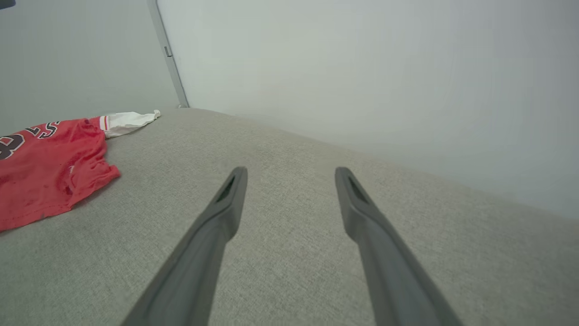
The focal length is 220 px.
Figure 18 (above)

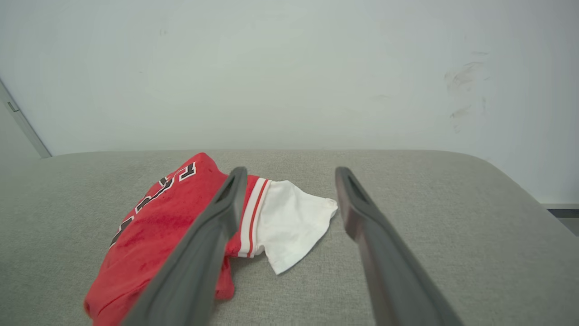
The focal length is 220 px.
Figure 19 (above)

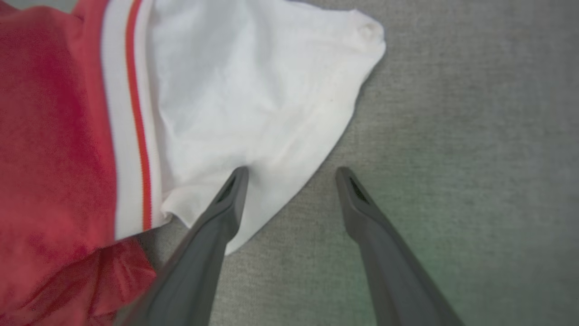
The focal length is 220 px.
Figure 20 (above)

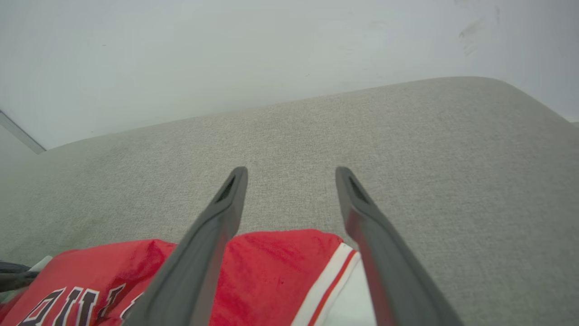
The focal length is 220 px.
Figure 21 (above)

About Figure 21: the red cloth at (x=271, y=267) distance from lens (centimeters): 16
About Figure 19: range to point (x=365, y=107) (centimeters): 58
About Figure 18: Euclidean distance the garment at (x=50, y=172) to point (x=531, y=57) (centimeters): 72
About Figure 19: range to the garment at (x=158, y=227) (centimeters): 20
